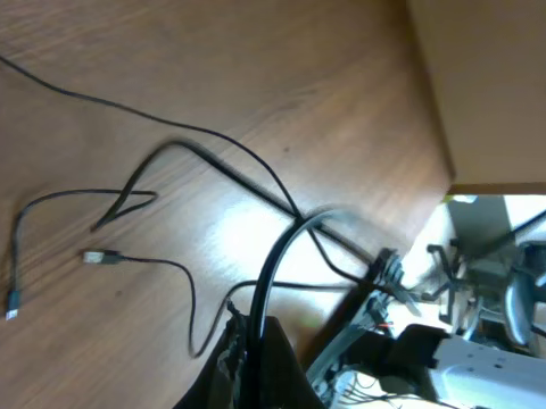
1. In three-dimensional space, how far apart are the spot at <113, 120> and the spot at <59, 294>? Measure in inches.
6.7 in
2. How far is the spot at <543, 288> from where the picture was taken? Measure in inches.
96.6 in
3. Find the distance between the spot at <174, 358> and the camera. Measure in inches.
15.6 in
